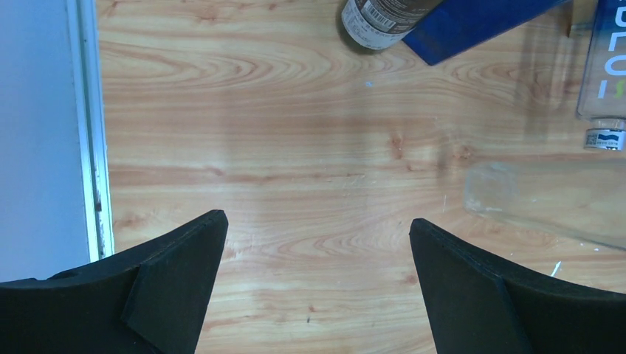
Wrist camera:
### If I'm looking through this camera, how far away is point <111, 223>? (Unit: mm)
342

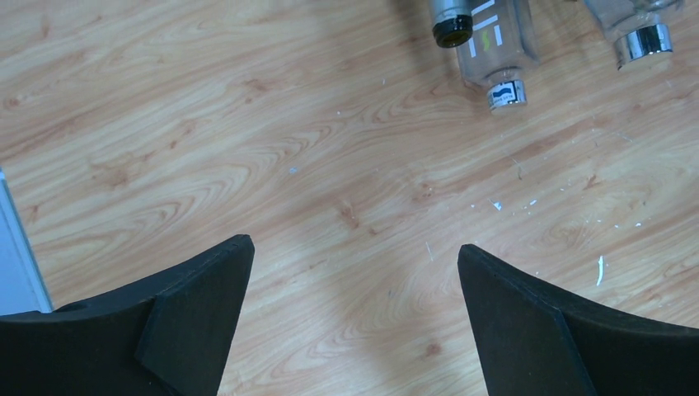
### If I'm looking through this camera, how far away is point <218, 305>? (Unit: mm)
114

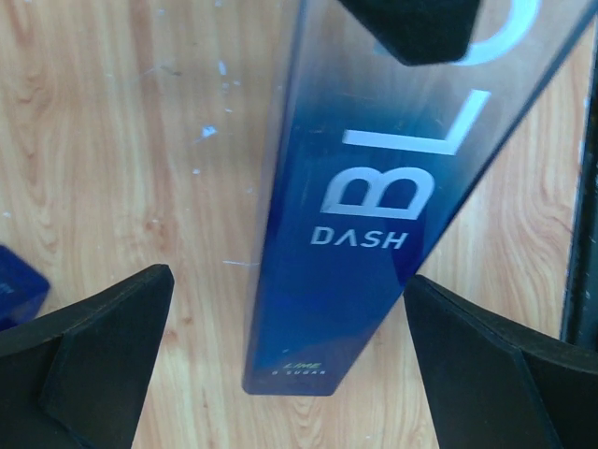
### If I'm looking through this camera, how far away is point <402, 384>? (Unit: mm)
287

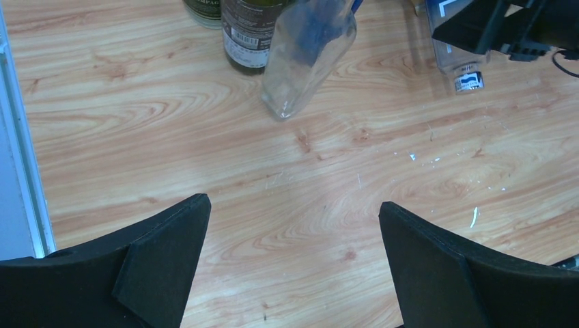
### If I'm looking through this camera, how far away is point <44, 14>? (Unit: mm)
362

